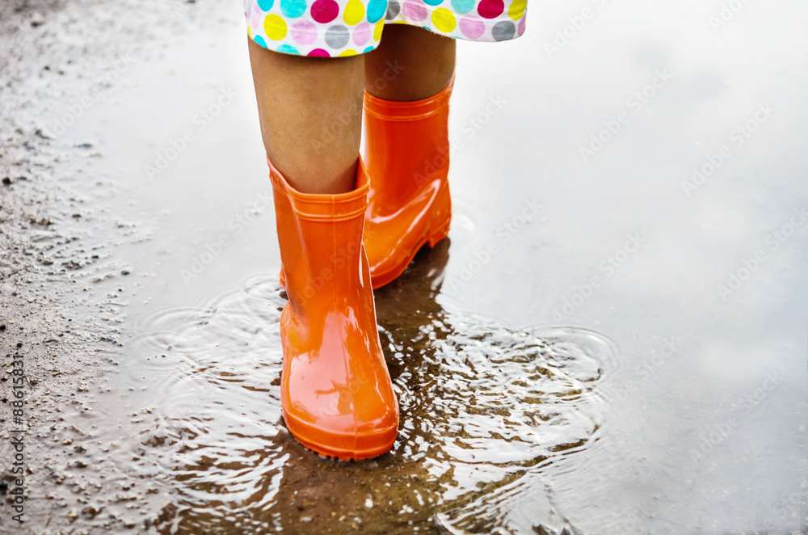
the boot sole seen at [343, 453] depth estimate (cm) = 93.1
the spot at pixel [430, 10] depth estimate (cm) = 99.4
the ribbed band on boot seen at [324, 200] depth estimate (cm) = 91.5
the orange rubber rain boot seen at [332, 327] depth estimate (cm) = 96.2
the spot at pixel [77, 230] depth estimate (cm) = 120.0
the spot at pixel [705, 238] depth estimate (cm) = 122.3
